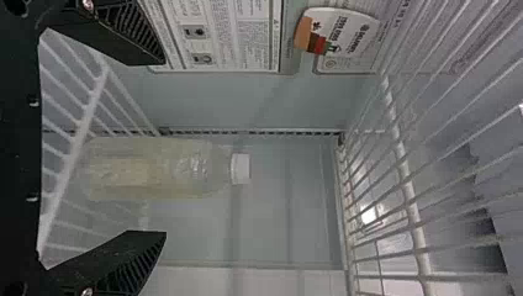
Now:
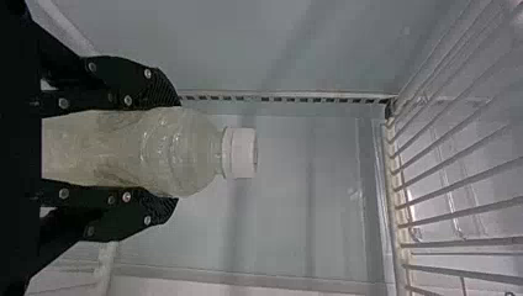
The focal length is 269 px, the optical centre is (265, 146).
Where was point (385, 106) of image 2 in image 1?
[338, 137]
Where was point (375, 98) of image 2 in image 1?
[331, 131]
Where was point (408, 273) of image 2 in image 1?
[354, 251]
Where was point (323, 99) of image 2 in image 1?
[294, 132]
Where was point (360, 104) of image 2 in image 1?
[321, 135]
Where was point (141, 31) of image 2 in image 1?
[169, 92]
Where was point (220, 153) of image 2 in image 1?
[229, 169]
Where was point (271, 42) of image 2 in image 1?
[257, 98]
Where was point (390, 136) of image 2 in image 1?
[341, 157]
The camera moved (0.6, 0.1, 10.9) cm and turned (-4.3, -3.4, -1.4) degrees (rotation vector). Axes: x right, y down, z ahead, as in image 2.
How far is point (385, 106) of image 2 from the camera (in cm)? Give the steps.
In image 1: (338, 137)
Lens distortion: small
With the camera's turn undone = (338, 137) rotated by (4.3, 3.4, 1.4) degrees = (356, 118)
Disparity in x = 356 - 385 = -29 px
Pixels from centre = 356 - 265 = 91 px
Depth = (focal length * move right - pixels from centre * move ahead) / disparity = (269 * 0.6 - 91 * 10.9) / (-29) = (161.4 - 991.9) / (-29) = -830.5 / (-29) = 28.6 cm
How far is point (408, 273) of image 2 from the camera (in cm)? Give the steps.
In image 1: (354, 251)
Lens distortion: small
With the camera's turn undone = (354, 251) rotated by (4.3, 3.4, 1.4) degrees = (367, 233)
Disparity in x = 367 - 408 = -41 px
Pixels from centre = 367 - 265 = 102 px
Depth = (focal length * move right - pixels from centre * move ahead) / disparity = (269 * 0.6 - 102 * 10.9) / (-41) = (161.4 - 1111.8) / (-41) = -950.4 / (-41) = 23.2 cm
